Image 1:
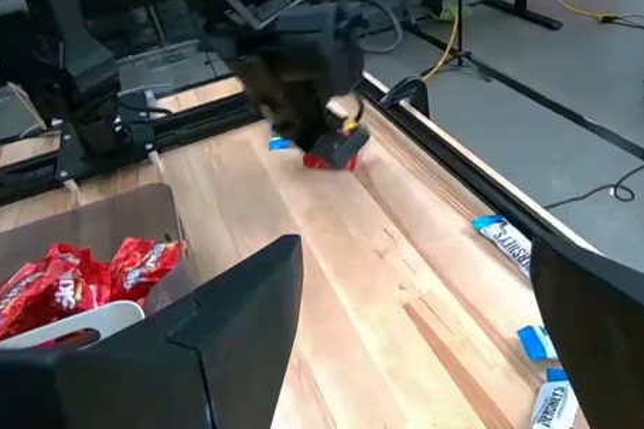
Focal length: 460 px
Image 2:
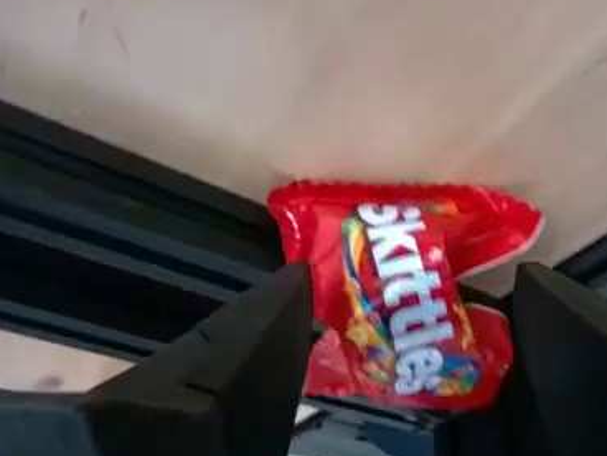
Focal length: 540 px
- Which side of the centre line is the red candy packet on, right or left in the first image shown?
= left
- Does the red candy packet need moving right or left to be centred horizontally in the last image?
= left
